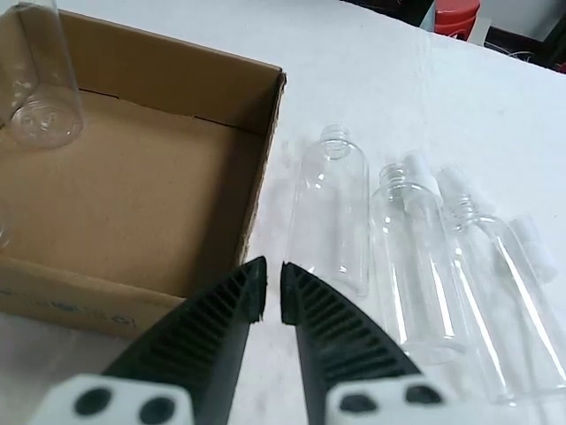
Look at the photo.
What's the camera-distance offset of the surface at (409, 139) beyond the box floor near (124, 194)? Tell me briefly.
Just about 7.2 cm.

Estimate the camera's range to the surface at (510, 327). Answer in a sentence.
The camera is 22.0 cm from the surface at (510, 327).

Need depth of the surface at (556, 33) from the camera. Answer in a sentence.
The depth is 100.3 cm.

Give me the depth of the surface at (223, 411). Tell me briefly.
9.6 cm from the camera.

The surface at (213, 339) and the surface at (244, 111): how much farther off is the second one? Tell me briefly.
About 15.5 cm.

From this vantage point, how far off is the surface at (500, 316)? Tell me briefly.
Maybe 22.3 cm.

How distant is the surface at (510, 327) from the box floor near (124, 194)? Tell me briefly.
Looks like 22.4 cm.

